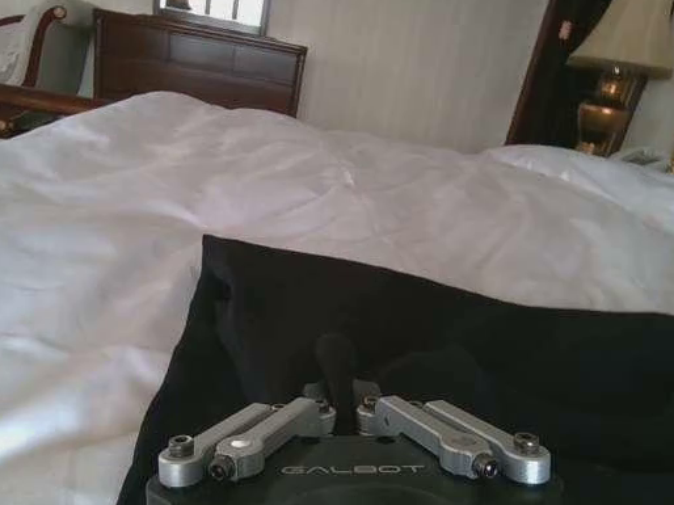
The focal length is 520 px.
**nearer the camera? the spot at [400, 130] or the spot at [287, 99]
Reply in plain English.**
In this photo, of the spot at [400, 130] and the spot at [287, 99], the one closer to the camera is the spot at [287, 99].

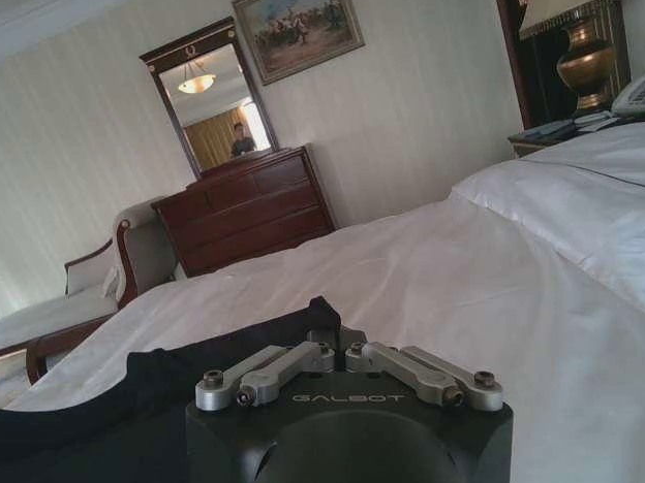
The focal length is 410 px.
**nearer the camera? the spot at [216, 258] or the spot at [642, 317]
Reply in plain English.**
In this photo, of the spot at [216, 258] and the spot at [642, 317], the one closer to the camera is the spot at [642, 317].

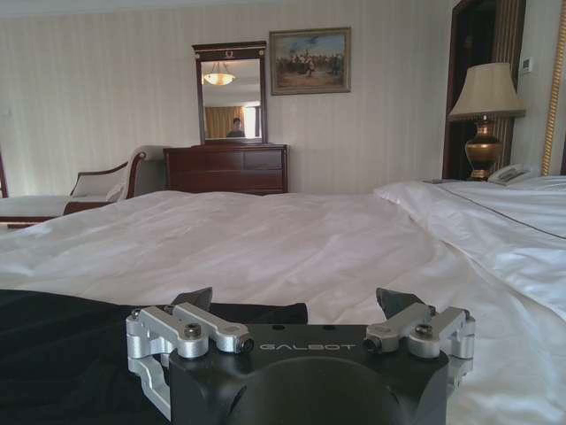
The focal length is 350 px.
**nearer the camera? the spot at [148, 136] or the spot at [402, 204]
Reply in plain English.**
In this photo, of the spot at [148, 136] and the spot at [402, 204], the one closer to the camera is the spot at [402, 204].

